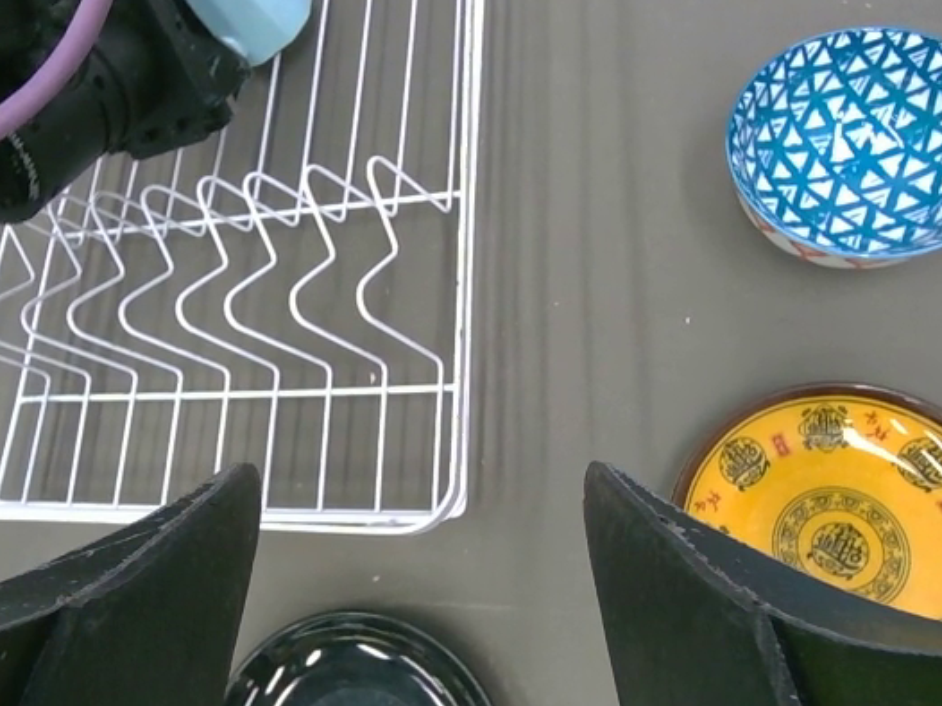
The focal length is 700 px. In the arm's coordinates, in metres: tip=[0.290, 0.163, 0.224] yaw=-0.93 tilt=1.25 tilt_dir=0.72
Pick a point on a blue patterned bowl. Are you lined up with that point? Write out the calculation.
Blue patterned bowl: pixel (871, 138)
Spot straight below the gripper: (533, 572)
Error right in the image ≈ 0.181 m
Error up in the image ≈ 0.201 m
Image right, in the arm's axes = (cos(yaw), sin(yaw)) = (cos(-0.93), sin(-0.93)) = (0.598, -0.802)
Image up, in the arm's axes = (-sin(yaw), cos(yaw)) = (0.802, 0.598)
Move = error right × image right + error up × image up = 0.181 × (0.598, -0.802) + 0.201 × (0.802, 0.598) = (0.269, -0.025) m
Target = tip + move = (0.290, 0.163) + (0.269, -0.025) = (0.559, 0.138) m
Length of the move = √(0.269² + (-0.025)²) = 0.270 m
Lined up (within 0.02 m)? 0.270 ≥ 0.02, so no
